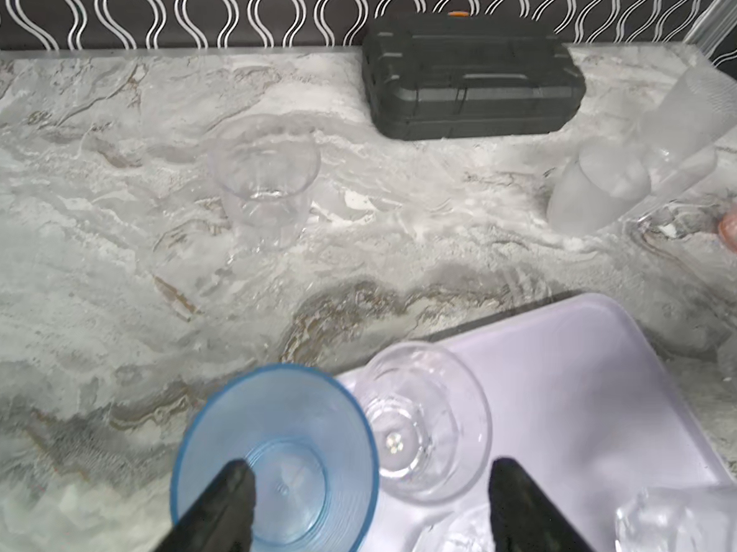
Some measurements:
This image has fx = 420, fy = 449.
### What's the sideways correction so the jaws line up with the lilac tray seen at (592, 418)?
18.2 centimetres right

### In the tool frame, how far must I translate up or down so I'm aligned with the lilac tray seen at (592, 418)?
18.9 centimetres down

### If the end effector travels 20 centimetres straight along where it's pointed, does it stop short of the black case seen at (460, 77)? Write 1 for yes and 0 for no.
1

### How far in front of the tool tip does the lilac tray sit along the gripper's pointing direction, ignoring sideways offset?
about 18.7 centimetres

